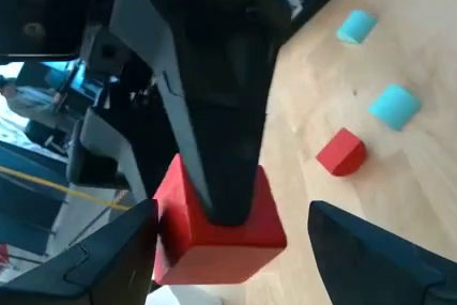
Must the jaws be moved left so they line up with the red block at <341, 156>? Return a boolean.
false
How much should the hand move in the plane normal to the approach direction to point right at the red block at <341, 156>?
Move the gripper 10.5 centimetres right and 4.8 centimetres down.
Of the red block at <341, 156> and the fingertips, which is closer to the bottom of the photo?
The fingertips are nearer the bottom of the photo than the red block at <341, 156>.
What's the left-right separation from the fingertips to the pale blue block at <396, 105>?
From here, 14.5 centimetres right.
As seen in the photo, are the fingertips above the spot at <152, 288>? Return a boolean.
True.
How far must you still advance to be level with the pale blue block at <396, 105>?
Around 18.7 centimetres to go.
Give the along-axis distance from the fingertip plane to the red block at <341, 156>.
Approximately 18.5 centimetres.
